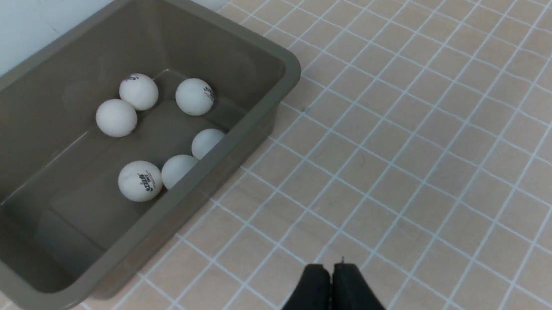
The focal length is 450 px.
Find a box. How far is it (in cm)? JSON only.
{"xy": [295, 74], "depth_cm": 43.9}
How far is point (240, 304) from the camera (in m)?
0.396
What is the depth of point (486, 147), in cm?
50.3
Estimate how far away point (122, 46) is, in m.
0.490
